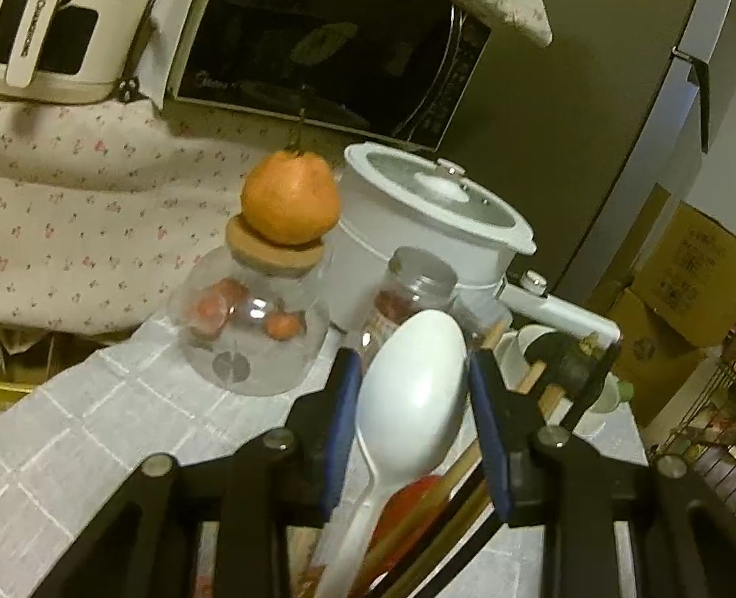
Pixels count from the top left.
Distance of the spot at column 82, row 345 from camera < 700 millimeters? (Y/N)
Y
Distance of the spot at column 479, row 141 from camera < 400 millimeters? (Y/N)
N
Distance of the spot at column 320, row 359 from camera < 900 millimeters? (Y/N)
Y
Distance of the spot at column 394, row 26 from camera < 700 millimeters? (Y/N)
Y
Distance of the spot at column 110, row 42 from camera < 170 millimeters? (Y/N)
N
Distance of the spot at column 670, row 16 from camera < 250 millimeters? (Y/N)
N
Please tell me the depth of the spot at column 395, row 207 as seen from the camera.
From the lens, the spot at column 395, row 207 is about 364 millimeters away.
Give me the direct distance from the spot at column 110, row 42 to the spot at column 395, row 207.
The 3D distance between the spot at column 110, row 42 and the spot at column 395, row 207 comes to 380 millimeters.
